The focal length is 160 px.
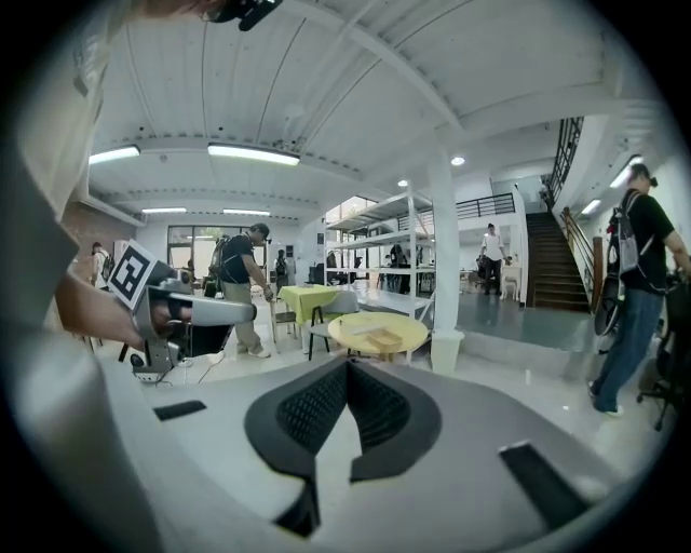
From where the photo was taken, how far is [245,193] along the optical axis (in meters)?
3.63

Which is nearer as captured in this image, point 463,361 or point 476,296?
point 463,361

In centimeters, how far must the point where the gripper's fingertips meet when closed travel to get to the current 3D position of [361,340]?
76.0

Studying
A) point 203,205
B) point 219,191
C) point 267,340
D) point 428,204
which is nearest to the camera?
point 428,204

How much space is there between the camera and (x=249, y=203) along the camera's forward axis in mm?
4070

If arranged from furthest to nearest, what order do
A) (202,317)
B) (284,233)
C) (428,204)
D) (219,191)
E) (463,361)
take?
(284,233)
(219,191)
(428,204)
(463,361)
(202,317)

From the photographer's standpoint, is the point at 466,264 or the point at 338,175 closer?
the point at 338,175

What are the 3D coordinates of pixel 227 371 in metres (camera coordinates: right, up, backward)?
(-1.315, -1.091, -1.418)

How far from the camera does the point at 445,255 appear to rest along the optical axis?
5.868 feet

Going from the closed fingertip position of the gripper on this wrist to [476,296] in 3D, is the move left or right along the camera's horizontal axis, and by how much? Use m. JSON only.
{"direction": "right", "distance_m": 3.342}

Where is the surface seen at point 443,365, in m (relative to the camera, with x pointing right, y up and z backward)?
(1.017, -0.972, -1.429)

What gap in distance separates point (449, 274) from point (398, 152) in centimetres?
203.4

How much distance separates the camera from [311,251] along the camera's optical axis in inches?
237.02

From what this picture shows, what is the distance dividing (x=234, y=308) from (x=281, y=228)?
6.09m

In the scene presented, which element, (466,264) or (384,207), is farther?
(466,264)

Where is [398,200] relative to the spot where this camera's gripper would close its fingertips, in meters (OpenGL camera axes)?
(0.637, 0.914, -1.696)

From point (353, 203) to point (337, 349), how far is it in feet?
23.14

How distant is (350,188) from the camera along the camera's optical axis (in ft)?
11.53

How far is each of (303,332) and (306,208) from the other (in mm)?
3826

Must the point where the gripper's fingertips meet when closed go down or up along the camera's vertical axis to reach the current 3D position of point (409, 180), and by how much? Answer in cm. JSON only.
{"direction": "up", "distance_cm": 107.0}

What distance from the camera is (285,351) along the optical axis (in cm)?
197.2

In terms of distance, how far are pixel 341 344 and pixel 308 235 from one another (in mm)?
5599

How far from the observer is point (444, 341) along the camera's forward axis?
142.7 centimetres

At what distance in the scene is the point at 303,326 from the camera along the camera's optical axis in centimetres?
184.7

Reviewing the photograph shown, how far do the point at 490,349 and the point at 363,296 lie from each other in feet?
6.08

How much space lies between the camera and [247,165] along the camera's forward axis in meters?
2.46

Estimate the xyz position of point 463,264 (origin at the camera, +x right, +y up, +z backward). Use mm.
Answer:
(5979, 441, -7260)
